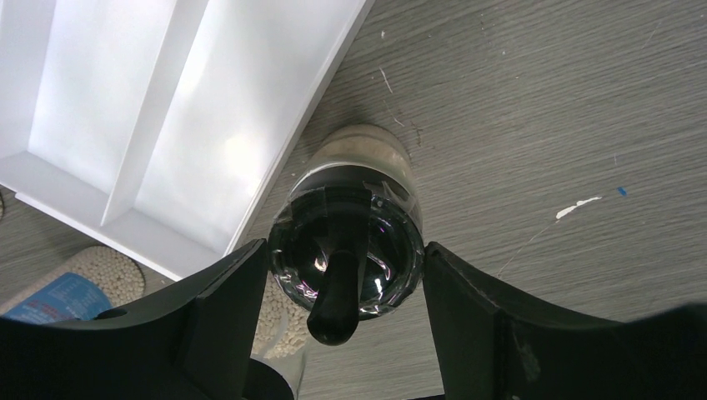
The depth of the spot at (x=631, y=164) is 22.0cm.
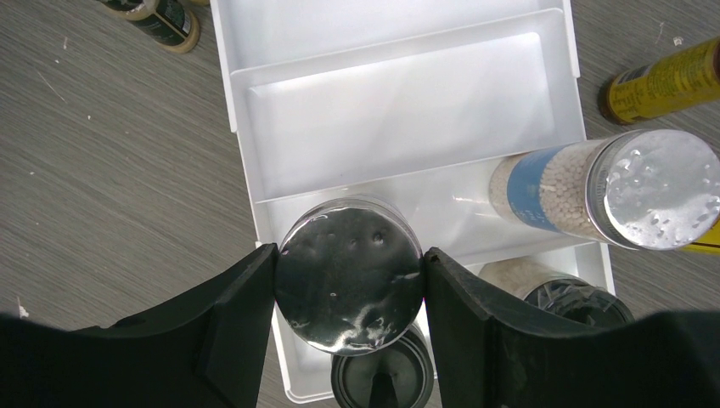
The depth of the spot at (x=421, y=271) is 13.2cm.
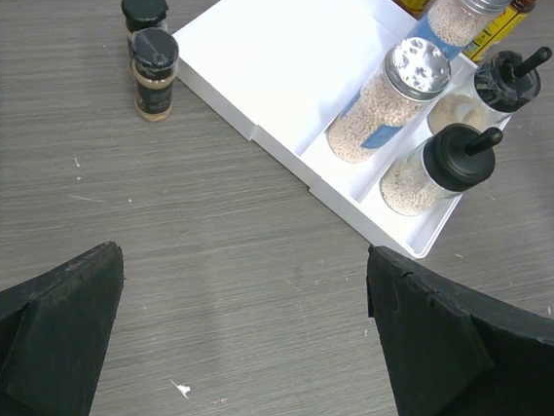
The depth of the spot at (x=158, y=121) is 45.0cm.
